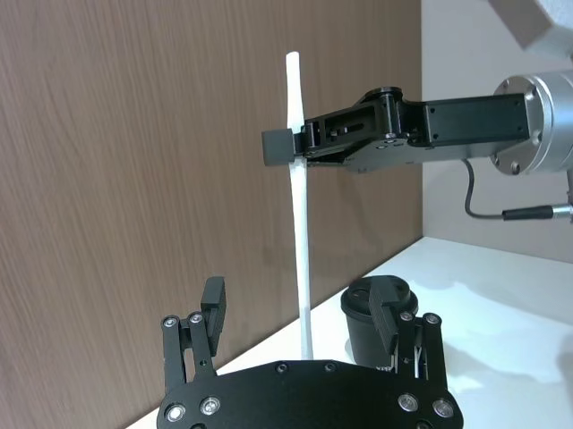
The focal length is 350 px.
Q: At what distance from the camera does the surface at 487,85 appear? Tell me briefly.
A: 64.7 cm, roughly.
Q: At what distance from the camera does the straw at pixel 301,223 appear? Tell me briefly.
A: 21.3 cm, roughly.
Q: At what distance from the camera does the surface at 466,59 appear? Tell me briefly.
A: 65.6 cm, roughly.
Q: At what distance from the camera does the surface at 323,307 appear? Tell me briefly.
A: 59.9 cm, roughly.
